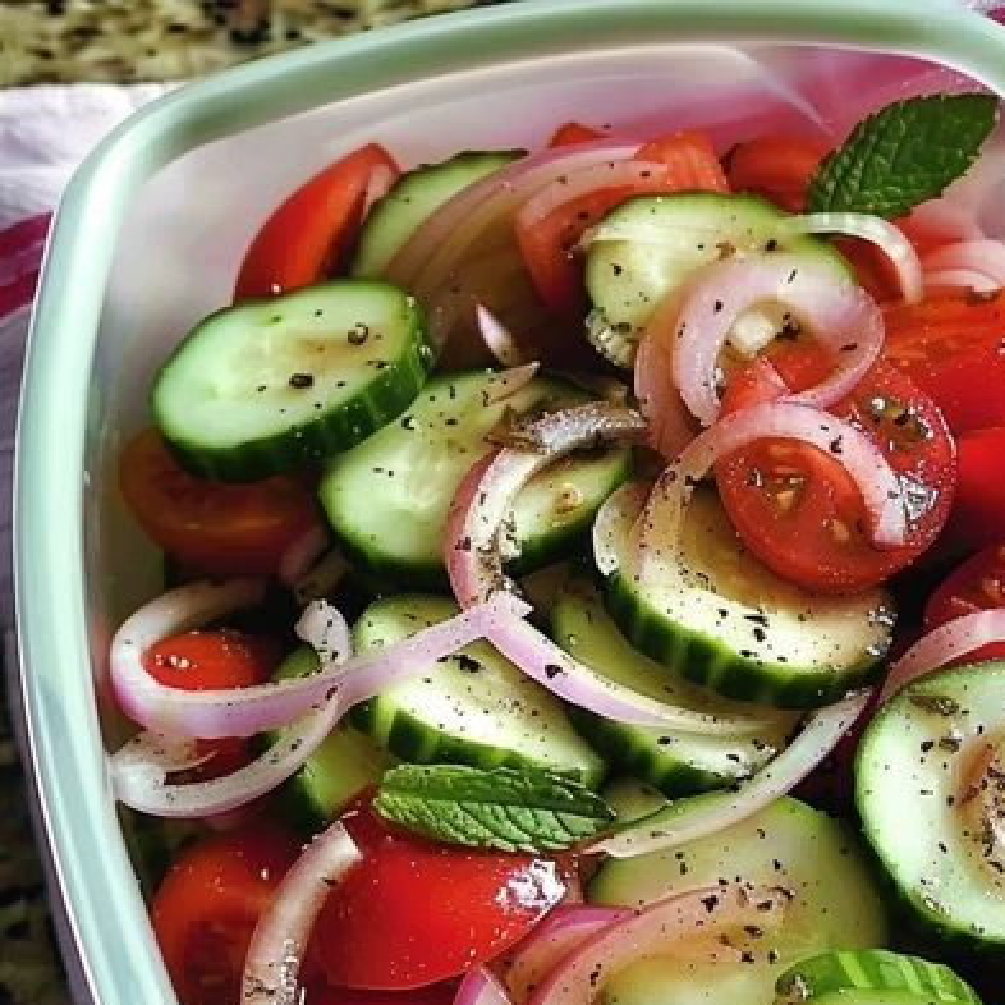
- What does the mint leaf near (492, 806) measure lengthwise? A rough figure will do. Reply in plain English.
- Estimated 0.03 m.
- Please estimate how far the salad near (673, 668) lies from the mint leaf near (492, 806). A rough figure will do. Reply in plain English.
- About 0.03 m apart.
